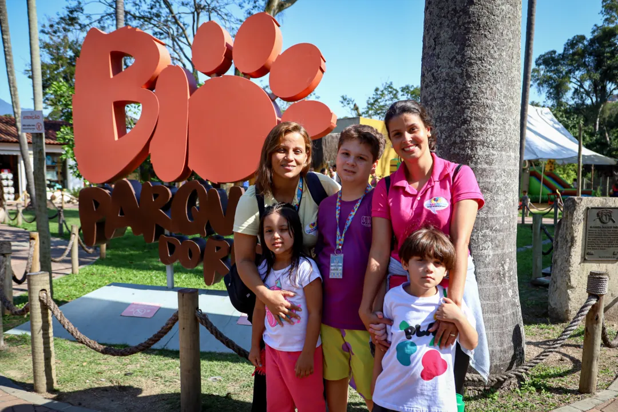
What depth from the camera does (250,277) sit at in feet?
7.30

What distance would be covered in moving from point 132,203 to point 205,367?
252 cm

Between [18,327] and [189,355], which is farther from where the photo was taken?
[18,327]

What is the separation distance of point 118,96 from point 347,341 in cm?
495

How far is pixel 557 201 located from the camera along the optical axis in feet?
29.0

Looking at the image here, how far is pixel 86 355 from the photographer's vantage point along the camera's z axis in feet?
14.3

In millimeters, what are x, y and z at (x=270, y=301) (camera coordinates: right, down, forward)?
(-192, 477, 2127)

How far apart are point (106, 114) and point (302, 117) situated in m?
2.94

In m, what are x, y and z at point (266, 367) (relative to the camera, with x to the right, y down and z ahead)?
(-0.22, 0.85, 2.26)

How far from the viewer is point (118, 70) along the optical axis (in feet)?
19.3

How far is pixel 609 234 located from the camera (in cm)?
493

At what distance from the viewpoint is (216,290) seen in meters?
6.09

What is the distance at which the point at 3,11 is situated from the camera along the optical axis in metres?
10.3

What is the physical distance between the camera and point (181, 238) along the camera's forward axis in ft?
17.8

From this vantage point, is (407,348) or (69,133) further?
(69,133)

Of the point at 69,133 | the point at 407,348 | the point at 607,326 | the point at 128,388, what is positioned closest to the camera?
the point at 407,348

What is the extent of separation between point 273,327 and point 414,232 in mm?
889

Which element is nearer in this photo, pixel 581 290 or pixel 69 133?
pixel 581 290

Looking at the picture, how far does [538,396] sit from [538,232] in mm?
4076

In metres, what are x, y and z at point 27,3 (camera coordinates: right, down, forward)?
(-4.52, -3.25, 6.88)

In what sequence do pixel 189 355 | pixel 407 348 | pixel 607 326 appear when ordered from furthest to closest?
pixel 607 326 > pixel 189 355 > pixel 407 348

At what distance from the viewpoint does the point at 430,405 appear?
5.95ft

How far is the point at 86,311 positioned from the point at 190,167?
7.66 ft
